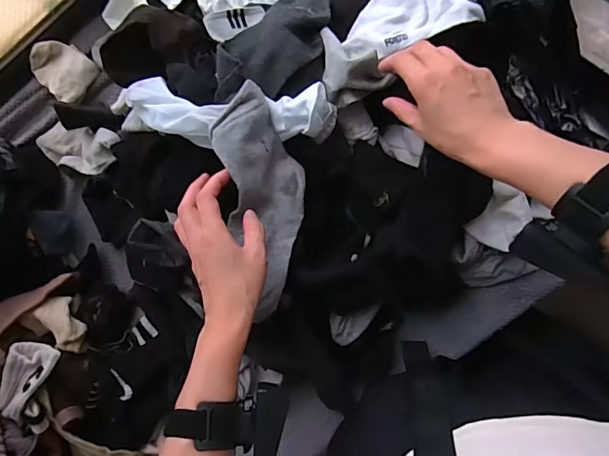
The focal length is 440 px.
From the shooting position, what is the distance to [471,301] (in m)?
0.60

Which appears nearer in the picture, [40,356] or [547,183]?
[547,183]

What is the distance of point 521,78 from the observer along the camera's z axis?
0.51 meters

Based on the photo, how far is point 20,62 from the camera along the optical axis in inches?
25.32

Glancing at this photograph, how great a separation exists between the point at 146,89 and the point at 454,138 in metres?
0.34

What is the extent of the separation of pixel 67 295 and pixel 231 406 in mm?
363

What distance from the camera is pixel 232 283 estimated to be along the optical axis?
1.268 ft

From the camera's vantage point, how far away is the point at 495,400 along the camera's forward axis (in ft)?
1.32

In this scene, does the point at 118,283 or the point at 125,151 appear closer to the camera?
the point at 125,151

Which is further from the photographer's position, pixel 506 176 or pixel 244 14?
pixel 244 14

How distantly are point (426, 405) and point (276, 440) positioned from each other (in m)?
0.14

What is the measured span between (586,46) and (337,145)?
0.27 meters

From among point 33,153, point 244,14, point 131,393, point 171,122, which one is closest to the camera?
point 171,122

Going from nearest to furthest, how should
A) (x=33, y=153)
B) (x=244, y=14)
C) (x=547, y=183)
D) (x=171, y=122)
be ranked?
(x=547, y=183)
(x=171, y=122)
(x=244, y=14)
(x=33, y=153)

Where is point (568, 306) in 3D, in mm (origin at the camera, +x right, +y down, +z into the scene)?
(336, 100, 593)

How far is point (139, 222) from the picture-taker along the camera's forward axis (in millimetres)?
496

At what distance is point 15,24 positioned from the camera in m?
0.62

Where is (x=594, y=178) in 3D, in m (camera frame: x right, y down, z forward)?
(0.198, -0.034, 0.320)

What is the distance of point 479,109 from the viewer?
14.73 inches

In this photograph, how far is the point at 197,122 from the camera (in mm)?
455

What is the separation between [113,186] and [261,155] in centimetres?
23.6

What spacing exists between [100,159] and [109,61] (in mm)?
136

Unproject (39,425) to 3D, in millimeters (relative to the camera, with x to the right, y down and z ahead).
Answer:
(-333, 249, 533)
